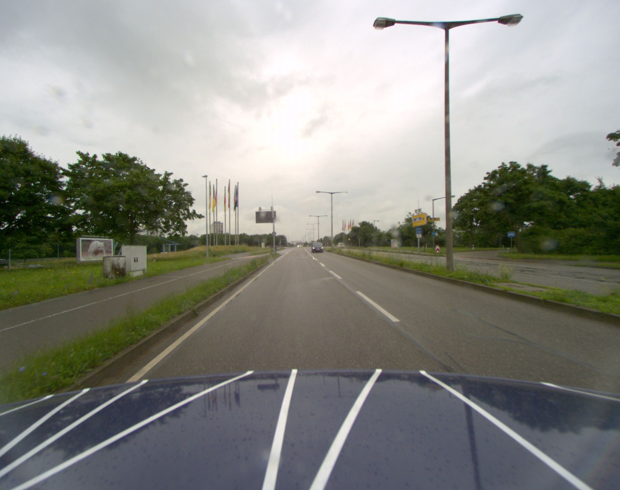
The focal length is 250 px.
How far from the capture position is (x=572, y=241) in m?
26.8

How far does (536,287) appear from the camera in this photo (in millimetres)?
8742

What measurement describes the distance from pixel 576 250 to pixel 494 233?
195 feet

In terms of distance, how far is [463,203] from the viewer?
59.3m

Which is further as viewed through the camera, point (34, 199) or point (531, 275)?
point (34, 199)

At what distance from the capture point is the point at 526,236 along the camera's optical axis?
4010cm

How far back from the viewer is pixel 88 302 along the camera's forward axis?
640cm

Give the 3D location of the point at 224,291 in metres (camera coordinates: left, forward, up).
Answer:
(2.95, 8.25, -1.59)

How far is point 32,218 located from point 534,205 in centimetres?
5142

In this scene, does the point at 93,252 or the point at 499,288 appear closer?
the point at 499,288

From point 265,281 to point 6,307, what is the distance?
25.2ft

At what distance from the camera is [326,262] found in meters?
20.2

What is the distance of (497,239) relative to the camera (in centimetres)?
8219

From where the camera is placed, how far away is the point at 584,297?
730cm

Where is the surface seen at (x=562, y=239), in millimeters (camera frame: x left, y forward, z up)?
(-28009, 29733, 645)

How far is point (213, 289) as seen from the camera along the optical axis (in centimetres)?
780

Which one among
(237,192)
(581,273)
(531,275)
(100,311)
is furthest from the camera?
(237,192)

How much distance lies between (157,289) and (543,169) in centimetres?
4250

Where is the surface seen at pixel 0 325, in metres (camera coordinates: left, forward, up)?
(6.20, 4.59, -1.60)

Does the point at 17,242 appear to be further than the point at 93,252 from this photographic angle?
No

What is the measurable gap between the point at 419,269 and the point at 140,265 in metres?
12.5

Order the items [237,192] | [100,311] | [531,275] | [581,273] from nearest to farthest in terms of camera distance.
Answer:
[100,311]
[531,275]
[581,273]
[237,192]

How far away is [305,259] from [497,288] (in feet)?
60.0
